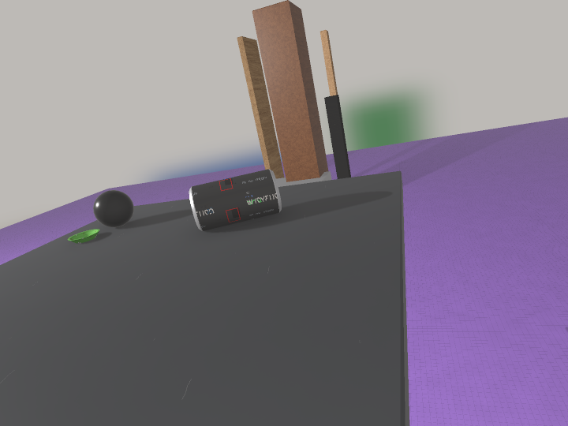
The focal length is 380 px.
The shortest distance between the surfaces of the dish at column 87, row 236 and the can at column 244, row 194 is 7.6 inches.
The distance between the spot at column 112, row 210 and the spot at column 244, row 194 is 10.7 inches.
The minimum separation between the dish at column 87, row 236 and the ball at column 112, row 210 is 0.5 inches.
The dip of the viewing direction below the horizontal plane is 16°.
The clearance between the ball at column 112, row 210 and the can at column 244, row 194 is 6.6 inches.
